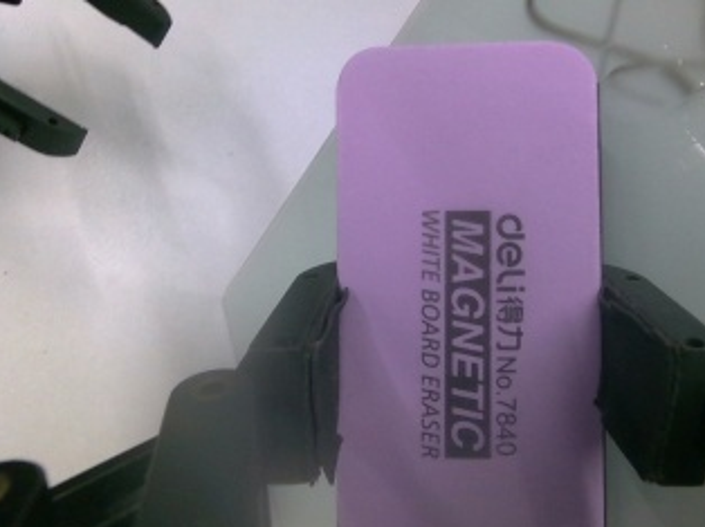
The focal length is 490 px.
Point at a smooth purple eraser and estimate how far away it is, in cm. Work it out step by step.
Pixel: (472, 451)
Edges: (349, 290), (598, 290)
Size in the image = 598 − 349 = 249 px
True size ≈ 4.5 cm
Depth = focal length × true size ÷ size in the image = 490 × 4.5 ÷ 249 = 8.9 cm
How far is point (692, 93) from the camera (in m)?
0.098
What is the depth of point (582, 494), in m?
0.086
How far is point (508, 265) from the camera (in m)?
0.087
